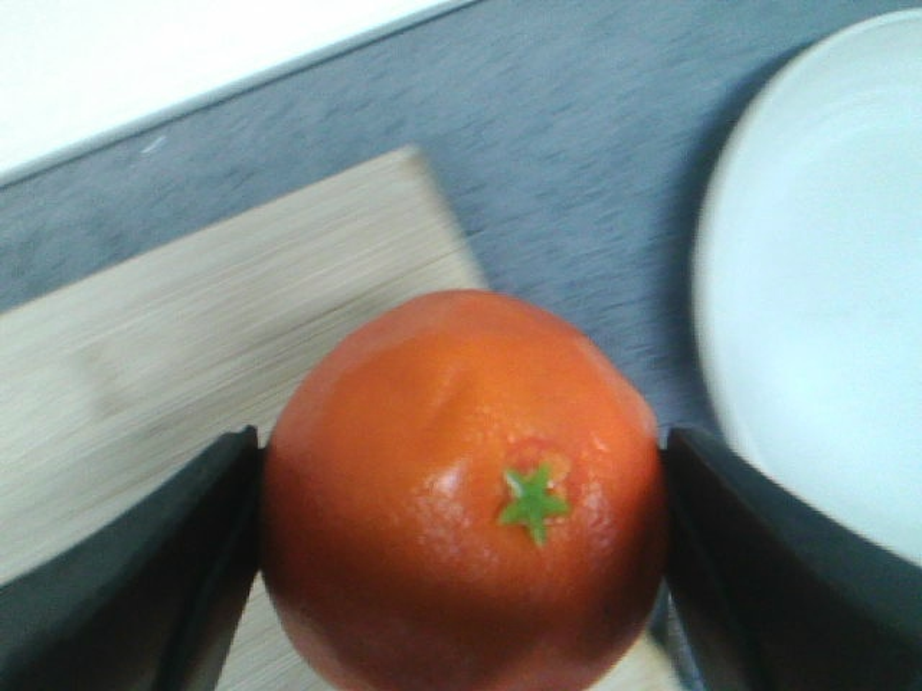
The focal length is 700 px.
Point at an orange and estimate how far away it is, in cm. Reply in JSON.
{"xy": [466, 500], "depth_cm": 8.8}
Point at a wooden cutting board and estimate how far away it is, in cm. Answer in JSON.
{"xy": [180, 346], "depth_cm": 18.2}
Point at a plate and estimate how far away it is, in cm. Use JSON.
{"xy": [808, 269], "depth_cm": 24.1}
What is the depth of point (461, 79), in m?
0.23
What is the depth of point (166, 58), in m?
0.21
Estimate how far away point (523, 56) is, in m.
0.24
